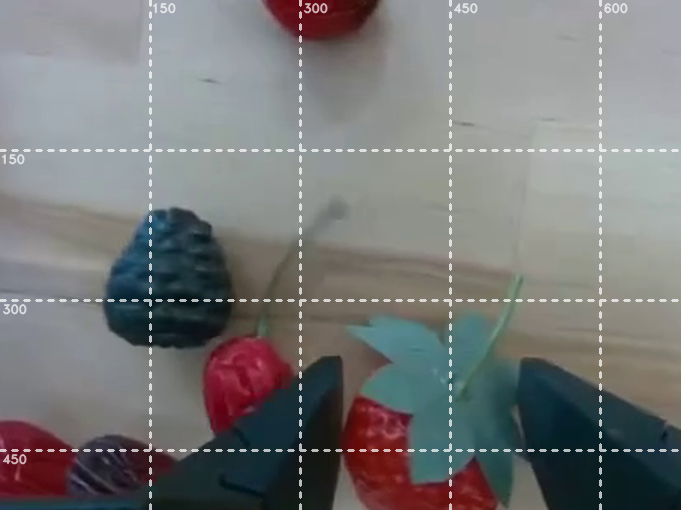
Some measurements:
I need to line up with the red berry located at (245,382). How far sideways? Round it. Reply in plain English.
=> In the left-right direction, the red berry located at (245,382) is displaced from the claw by 0.04m to the left.
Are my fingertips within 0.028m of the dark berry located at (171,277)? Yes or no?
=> No.
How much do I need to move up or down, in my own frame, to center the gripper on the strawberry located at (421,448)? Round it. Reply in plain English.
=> The gripper's vertical error to the strawberry located at (421,448), expressed in its own frame, is 0.01m down.
